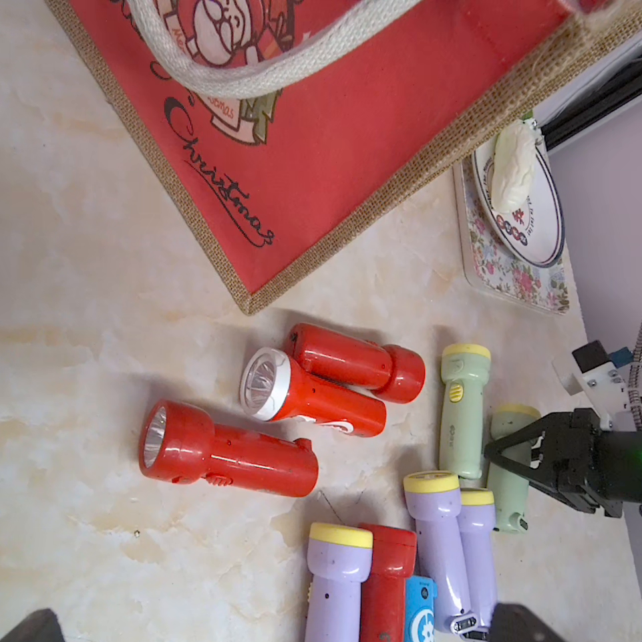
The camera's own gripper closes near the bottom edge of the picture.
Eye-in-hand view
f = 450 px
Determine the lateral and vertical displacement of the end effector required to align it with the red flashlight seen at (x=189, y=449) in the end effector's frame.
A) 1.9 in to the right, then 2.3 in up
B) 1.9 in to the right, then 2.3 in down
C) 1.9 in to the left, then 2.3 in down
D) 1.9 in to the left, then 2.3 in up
C
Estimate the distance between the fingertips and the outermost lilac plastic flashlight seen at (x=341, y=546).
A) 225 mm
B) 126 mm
A
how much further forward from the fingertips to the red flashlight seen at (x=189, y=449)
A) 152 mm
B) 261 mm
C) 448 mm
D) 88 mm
A
